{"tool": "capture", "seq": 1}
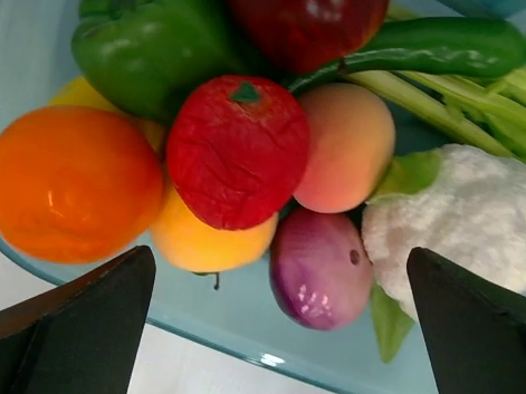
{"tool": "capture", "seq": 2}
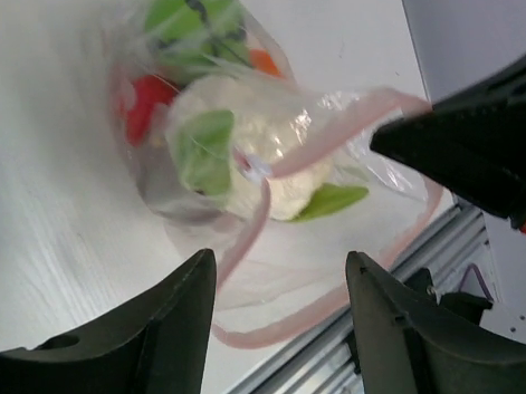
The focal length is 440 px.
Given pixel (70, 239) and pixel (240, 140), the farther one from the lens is pixel (70, 239).
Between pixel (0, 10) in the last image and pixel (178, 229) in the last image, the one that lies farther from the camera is pixel (178, 229) in the last image.
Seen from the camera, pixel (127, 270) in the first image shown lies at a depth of 12.7 cm.
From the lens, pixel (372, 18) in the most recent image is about 62.5 cm away.
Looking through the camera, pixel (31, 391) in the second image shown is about 4.6 cm away.
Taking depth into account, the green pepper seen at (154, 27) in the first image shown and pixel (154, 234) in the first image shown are 11.5 cm apart.
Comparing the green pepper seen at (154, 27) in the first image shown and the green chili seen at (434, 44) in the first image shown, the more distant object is the green chili.
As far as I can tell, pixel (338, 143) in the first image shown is 22.9 cm from the camera.
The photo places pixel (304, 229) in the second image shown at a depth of 53.4 cm.
